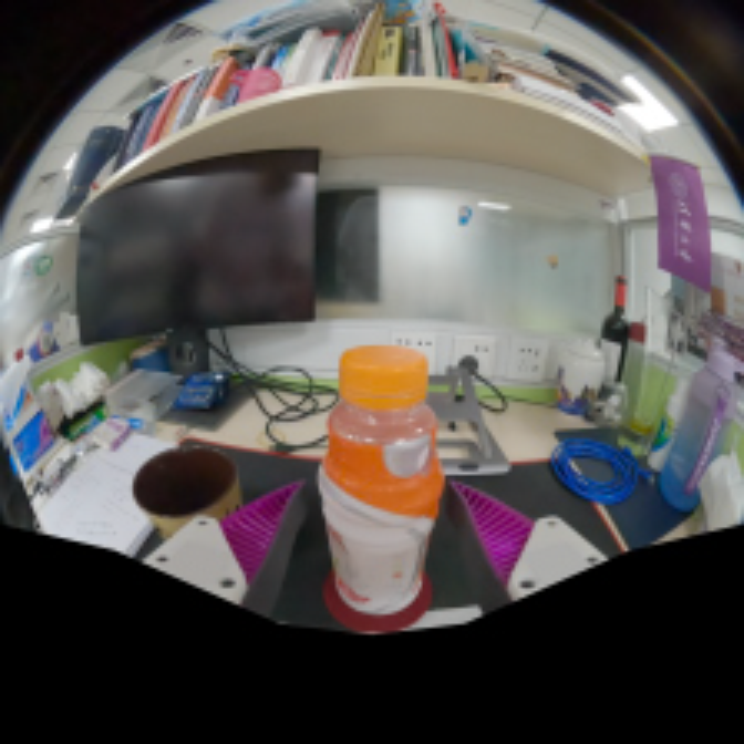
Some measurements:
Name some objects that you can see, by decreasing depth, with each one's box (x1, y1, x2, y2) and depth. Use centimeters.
1. black computer monitor: [76, 149, 319, 345]; 41.4 cm
2. clear plastic box: [106, 369, 179, 428]; 38.7 cm
3. brown cup: [133, 448, 242, 538]; 18.5 cm

